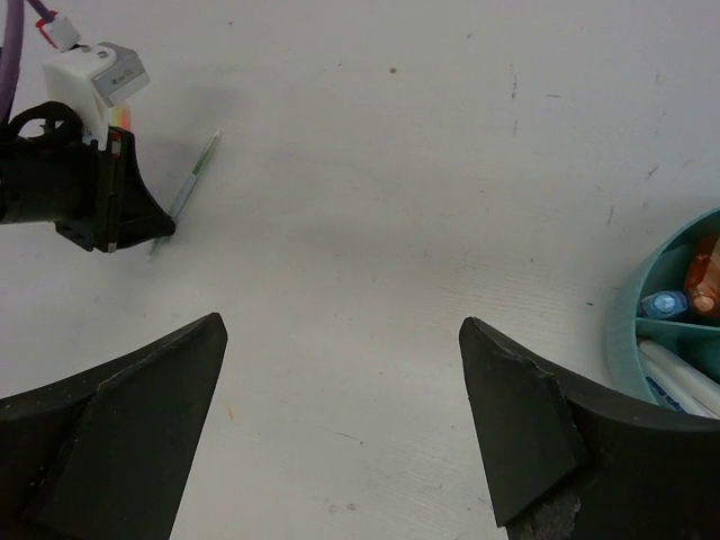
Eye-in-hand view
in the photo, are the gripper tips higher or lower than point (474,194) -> Lower
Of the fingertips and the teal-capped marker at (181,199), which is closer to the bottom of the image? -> The fingertips
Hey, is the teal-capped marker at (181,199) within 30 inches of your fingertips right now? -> Yep
